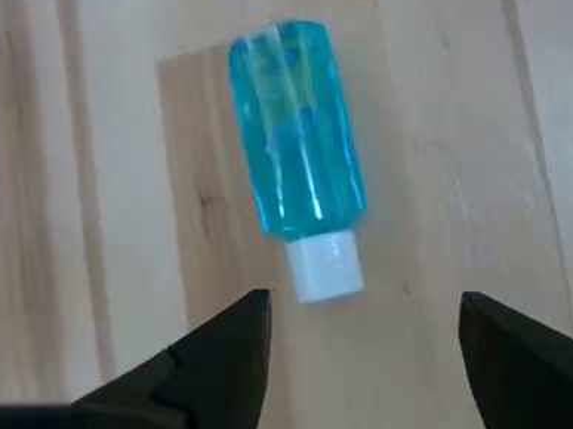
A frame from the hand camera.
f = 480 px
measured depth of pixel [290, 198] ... 0.150 meters
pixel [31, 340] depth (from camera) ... 0.210 meters
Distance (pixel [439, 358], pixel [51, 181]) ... 0.171 meters
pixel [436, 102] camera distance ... 0.158 meters
